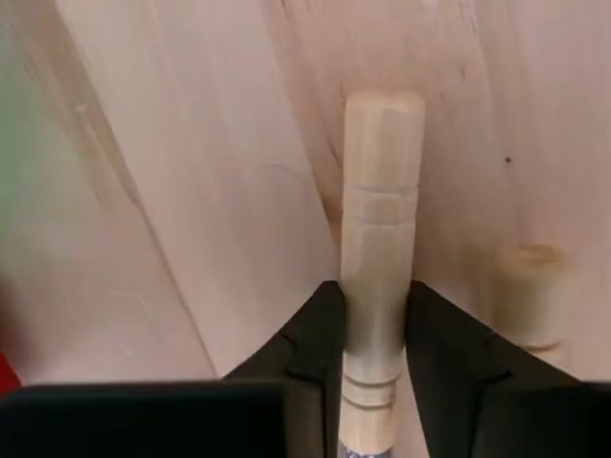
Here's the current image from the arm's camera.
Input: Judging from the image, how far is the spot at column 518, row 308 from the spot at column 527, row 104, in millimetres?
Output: ~52 mm
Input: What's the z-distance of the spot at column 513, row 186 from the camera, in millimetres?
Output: ~100 mm
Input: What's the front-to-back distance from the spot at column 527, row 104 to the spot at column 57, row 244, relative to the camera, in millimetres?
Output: ~25 mm
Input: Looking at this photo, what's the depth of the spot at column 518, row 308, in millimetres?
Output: ~105 mm
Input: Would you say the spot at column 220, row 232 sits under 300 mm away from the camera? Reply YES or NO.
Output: YES
